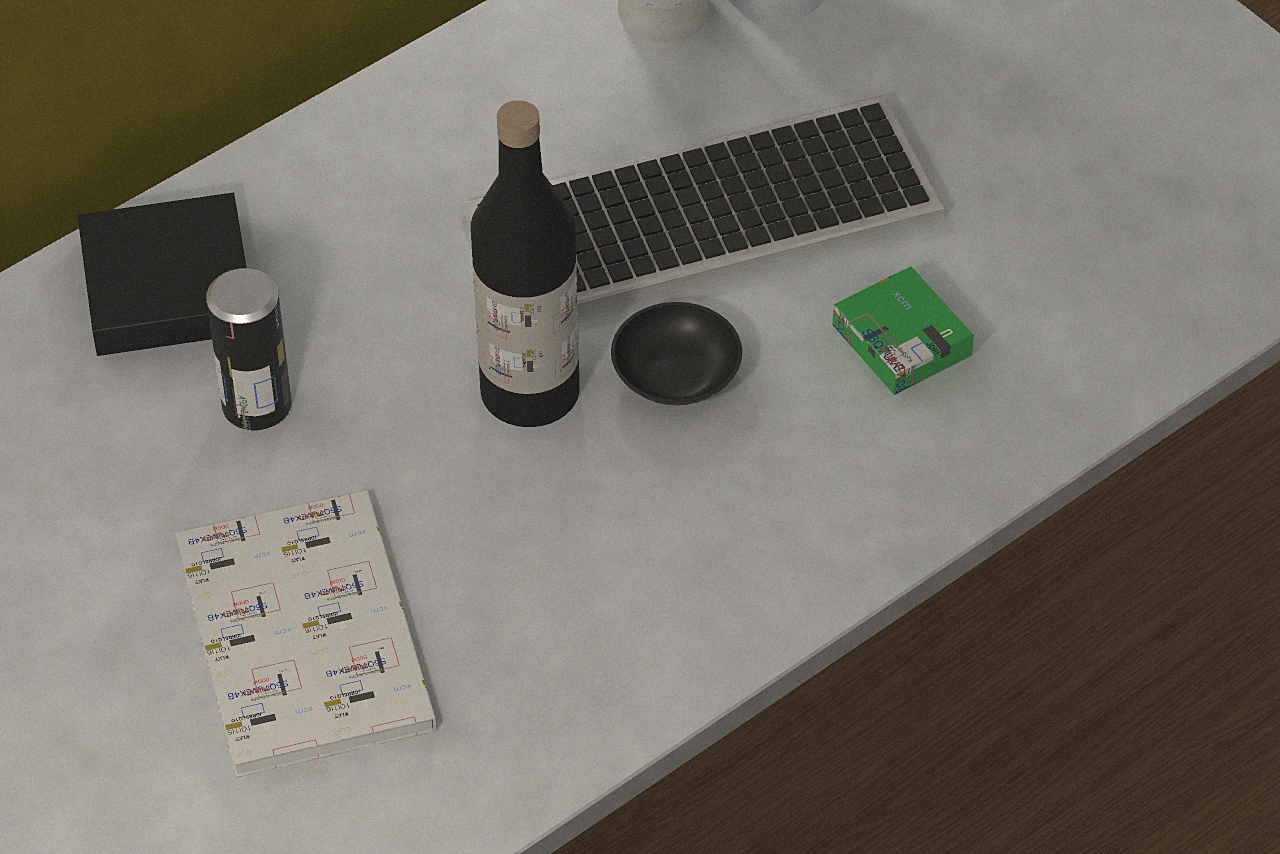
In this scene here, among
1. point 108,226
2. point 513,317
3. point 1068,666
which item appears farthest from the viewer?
point 1068,666

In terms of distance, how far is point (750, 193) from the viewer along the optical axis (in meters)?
2.977

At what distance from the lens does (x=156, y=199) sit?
2995 millimetres

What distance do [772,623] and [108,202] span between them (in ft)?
3.138

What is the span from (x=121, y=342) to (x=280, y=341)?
0.164 metres

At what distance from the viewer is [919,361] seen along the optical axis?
2.852 m

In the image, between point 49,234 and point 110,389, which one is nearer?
point 110,389

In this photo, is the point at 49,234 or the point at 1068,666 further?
the point at 1068,666

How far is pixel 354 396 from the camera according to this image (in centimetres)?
286.6

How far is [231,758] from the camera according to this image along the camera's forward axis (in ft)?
8.720

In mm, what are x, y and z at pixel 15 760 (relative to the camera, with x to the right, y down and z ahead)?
(-442, 236, 2659)

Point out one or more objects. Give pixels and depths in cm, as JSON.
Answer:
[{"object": "box", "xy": [157, 270], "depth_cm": 290.7}, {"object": "can", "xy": [249, 349], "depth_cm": 276.6}]

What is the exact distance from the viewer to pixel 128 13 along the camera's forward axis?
3.266 m

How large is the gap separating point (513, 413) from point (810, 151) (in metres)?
0.353

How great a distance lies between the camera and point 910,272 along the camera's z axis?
9.540 ft

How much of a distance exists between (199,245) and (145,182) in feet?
1.708

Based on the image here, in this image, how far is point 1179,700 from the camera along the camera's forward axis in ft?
11.940

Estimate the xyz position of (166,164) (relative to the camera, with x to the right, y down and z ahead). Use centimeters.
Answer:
(-43.2, -23.9, 342.9)
